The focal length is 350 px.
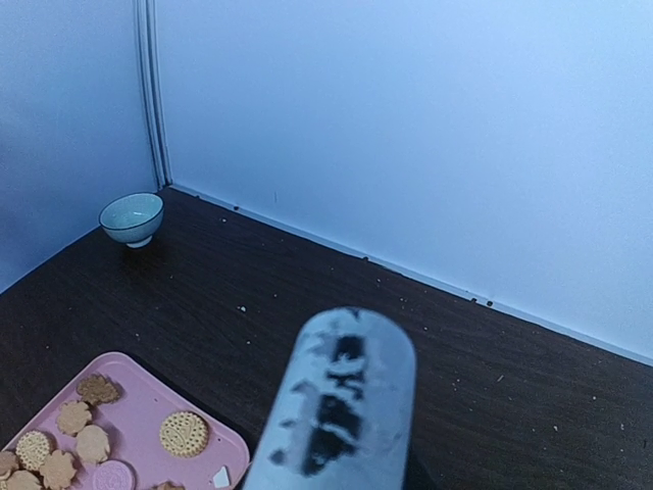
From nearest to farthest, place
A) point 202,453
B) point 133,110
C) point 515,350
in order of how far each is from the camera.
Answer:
point 202,453 → point 515,350 → point 133,110

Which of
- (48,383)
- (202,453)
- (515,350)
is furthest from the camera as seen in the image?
(515,350)

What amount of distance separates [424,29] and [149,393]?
51.8 centimetres

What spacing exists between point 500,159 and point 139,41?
668 millimetres

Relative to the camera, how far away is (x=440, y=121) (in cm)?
40.2

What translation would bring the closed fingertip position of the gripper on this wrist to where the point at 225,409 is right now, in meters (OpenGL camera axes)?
(-0.109, -0.116, -0.222)

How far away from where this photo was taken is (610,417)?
299 mm

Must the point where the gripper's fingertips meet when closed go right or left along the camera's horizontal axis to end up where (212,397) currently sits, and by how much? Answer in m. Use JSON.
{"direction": "left", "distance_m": 0.126}

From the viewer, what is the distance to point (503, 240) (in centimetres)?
43.5

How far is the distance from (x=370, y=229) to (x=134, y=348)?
37.7 cm

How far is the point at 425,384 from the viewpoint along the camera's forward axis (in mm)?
355

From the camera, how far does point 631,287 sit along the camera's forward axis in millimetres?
360

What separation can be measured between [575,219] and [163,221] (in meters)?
0.654

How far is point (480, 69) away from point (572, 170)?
0.166 meters

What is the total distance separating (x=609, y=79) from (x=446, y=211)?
0.281m

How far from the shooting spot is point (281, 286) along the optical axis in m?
0.471

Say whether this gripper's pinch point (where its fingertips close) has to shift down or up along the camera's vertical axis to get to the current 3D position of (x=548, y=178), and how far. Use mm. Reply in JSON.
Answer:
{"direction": "up", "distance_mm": 134}

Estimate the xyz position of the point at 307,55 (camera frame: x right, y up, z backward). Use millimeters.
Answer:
(-33, 261, -436)

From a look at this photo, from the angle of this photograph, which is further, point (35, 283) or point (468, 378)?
point (35, 283)

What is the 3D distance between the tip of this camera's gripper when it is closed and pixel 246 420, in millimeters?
263

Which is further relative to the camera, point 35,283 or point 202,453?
point 35,283

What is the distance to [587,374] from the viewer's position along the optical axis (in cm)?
35.5

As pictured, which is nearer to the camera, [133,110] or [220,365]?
[220,365]

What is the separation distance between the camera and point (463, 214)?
44.8 cm

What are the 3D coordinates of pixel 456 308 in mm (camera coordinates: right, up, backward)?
(173, -91, -453)

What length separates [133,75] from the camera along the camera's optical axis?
1.811 feet

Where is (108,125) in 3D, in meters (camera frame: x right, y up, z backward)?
(-0.431, 0.228, -0.548)
